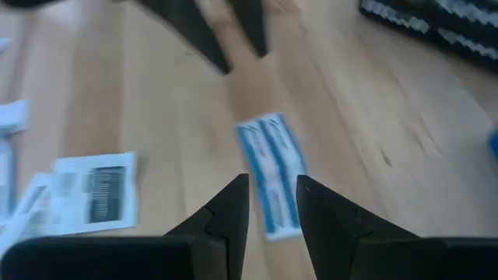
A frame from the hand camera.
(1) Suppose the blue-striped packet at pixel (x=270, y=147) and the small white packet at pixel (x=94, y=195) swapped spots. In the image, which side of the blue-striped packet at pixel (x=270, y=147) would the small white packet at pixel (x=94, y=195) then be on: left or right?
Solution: right
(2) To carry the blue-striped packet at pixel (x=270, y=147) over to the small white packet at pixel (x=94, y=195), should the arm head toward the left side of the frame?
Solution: yes
